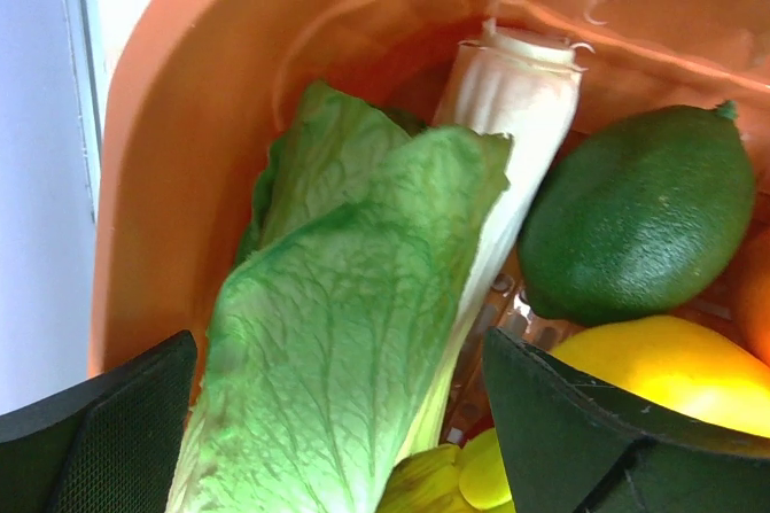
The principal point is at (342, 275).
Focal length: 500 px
Using the camera axes x right, y down, z forward, what are the x, y, z coordinates of the green avocado in centimetres?

(9.3, -1.6, 15.6)

